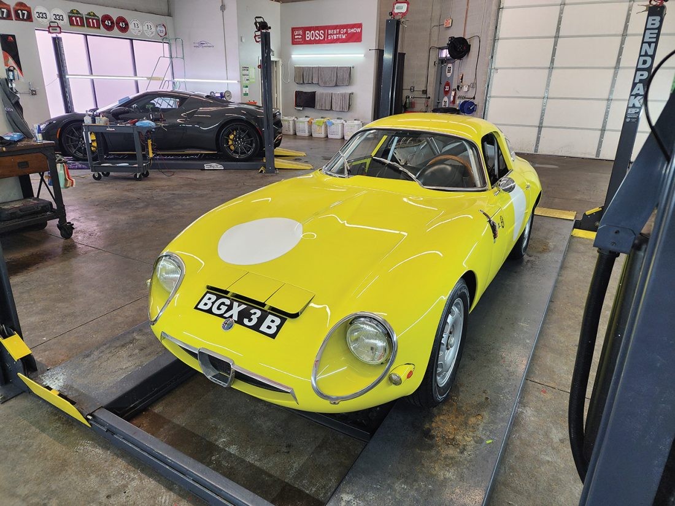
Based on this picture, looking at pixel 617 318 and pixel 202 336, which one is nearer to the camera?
pixel 617 318

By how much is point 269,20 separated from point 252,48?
147 centimetres

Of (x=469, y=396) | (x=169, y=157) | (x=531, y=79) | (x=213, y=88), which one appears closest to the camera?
(x=469, y=396)

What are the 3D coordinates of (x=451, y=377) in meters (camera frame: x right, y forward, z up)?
(0.57, 2.22, -0.63)

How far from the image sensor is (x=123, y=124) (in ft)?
25.0

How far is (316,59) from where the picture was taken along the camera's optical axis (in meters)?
15.3

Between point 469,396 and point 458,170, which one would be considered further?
point 458,170

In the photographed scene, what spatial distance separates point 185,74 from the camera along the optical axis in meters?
15.3

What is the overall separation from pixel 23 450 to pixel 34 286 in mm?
1997

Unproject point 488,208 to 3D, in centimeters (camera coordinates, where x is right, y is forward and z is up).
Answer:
(90, 264, 27)

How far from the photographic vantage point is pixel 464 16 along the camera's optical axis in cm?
1264

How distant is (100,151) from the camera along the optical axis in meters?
7.72

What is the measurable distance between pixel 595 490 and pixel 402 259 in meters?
1.21

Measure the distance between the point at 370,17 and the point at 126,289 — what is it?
1304 centimetres

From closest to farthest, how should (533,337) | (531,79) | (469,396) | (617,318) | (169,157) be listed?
1. (617,318)
2. (469,396)
3. (533,337)
4. (169,157)
5. (531,79)

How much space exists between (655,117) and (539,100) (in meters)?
2.68

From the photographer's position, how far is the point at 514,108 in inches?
478

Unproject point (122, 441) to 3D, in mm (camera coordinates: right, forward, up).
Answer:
(-929, 1912, -816)

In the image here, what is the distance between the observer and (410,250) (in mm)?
2098

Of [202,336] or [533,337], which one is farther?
[533,337]

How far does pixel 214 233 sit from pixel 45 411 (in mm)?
1217

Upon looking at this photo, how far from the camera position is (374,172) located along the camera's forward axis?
3.15 m

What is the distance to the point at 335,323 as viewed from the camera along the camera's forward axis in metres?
1.75
